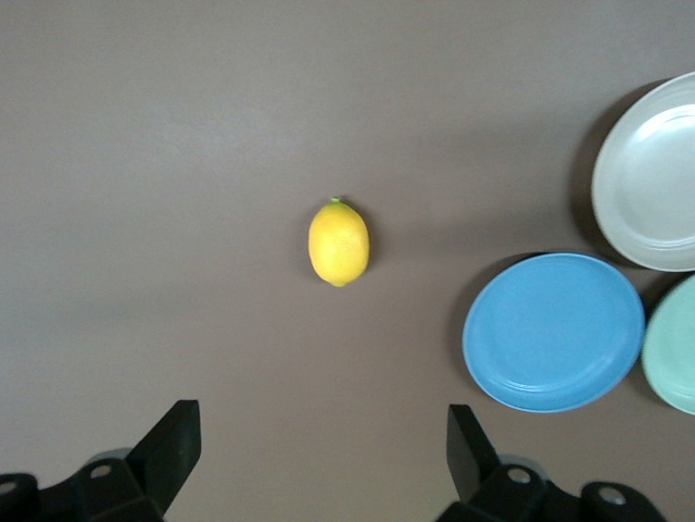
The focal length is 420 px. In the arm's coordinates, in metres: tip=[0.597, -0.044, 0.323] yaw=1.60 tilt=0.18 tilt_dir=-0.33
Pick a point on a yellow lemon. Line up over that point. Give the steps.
Yellow lemon: at (338, 244)
Spot straight below the gripper: (357, 259)
Gap right in the picture ≈ -0.019 m
Gap up in the picture ≈ 0.017 m
Picture right, in the arm's axes = (cos(yaw), sin(yaw)) = (cos(1.60), sin(1.60)) = (-0.029, 1.000)
Picture up, in the arm's axes = (-sin(yaw), cos(yaw)) = (-1.000, -0.029)
Move = gap right × picture right + gap up × picture up = -0.019 × (-0.029, 1.000) + 0.017 × (-1.000, -0.029) = (-0.016, -0.019) m
New position = tip + move = (0.597, -0.044) + (-0.016, -0.019) = (0.581, -0.063) m
Length of the move = √((-0.016)² + (-0.019)²) = 0.025 m
Lined up before the move (within 0.02 m)? 0.025 ≥ 0.02, so no
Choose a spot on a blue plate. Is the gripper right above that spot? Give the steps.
Blue plate: at (554, 332)
Spot straight below the gripper: (357, 259)
Gap right in the picture ≈ 0.225 m
Gap up in the picture ≈ -0.104 m
Picture right, in the arm's axes = (cos(yaw), sin(yaw)) = (cos(1.60), sin(1.60)) = (-0.029, 1.000)
Picture up, in the arm's axes = (-sin(yaw), cos(yaw)) = (-1.000, -0.029)
Move = gap right × picture right + gap up × picture up = 0.225 × (-0.029, 1.000) + (-0.104) × (-1.000, -0.029) = (0.097, 0.228) m
New position = tip + move = (0.597, -0.044) + (0.097, 0.228) = (0.694, 0.184) m
Length of the move = √(0.097² + 0.228²) = 0.248 m
Lined up (within 0.02 m)? 0.248 ≥ 0.02, so no
